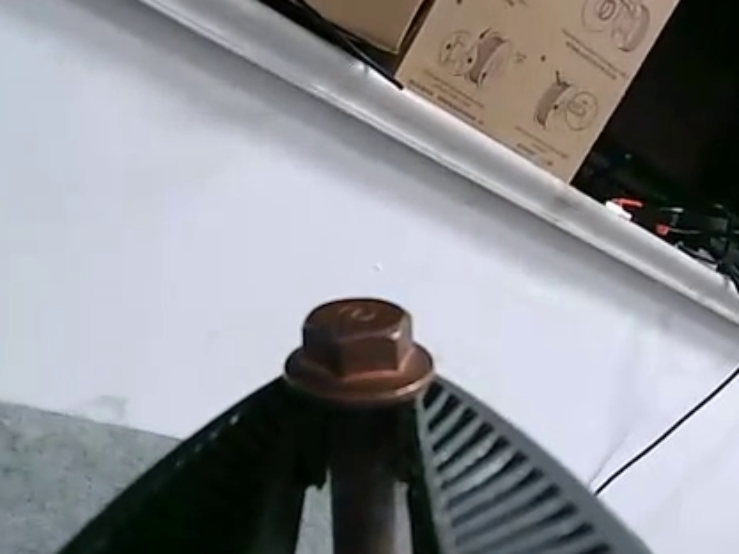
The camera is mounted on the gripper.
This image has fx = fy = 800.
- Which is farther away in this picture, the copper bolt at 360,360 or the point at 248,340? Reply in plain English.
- When the copper bolt at 360,360 and the point at 248,340 are compared by camera distance, the farther is the point at 248,340.
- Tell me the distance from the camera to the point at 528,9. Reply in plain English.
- The point at 528,9 lies at roughly 55.0 centimeters from the camera.
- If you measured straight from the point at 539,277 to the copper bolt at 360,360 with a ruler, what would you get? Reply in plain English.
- The straight-line distance between the point at 539,277 and the copper bolt at 360,360 is 52.0 centimeters.
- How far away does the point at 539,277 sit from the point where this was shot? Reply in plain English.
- The distance between the lens and the point at 539,277 is 61.4 centimeters.
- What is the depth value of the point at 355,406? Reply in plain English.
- From where the picture was taken, the point at 355,406 is about 10.9 centimeters away.
